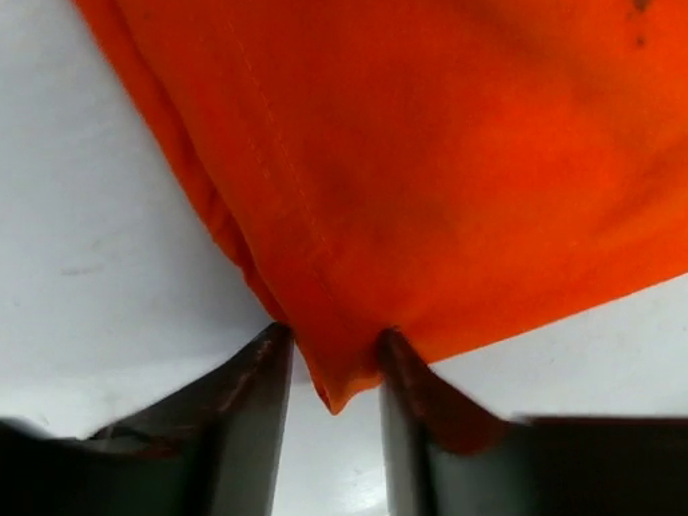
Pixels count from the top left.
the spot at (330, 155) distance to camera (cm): 12.2
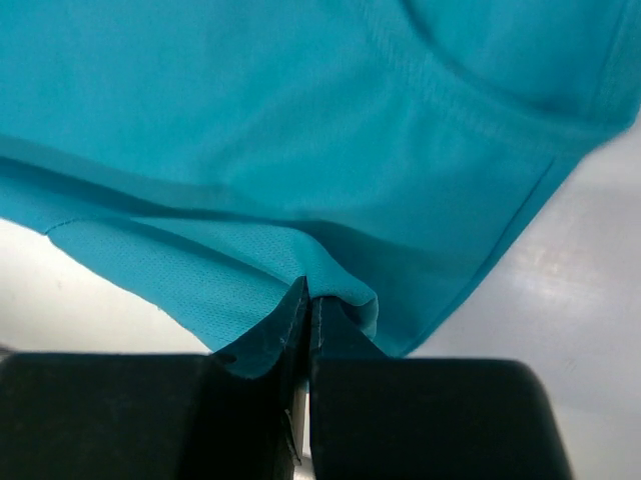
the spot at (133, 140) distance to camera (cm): 19.5
